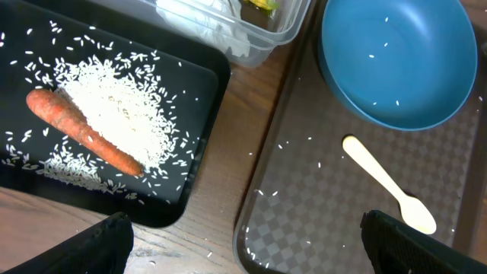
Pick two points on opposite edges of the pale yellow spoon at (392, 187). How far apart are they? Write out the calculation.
Real size ~ 16.5 cm
Edge pixels: (349, 136), (431, 233)
Size in the image = sqrt((431 - 349)**2 + (233 - 136)**2) = 127 px
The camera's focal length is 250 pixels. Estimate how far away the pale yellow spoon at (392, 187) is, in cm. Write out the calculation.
Depth = focal length * real size / size in the image = 250 * 16.5 / 127 = 32.5 cm
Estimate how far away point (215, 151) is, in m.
0.286
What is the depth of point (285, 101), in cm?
30.1
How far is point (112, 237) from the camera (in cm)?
8.5
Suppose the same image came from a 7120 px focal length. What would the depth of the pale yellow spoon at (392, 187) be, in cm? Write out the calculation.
Depth = focal length * real size / size in the image = 7120 * 16.5 / 127 = 925.0 cm
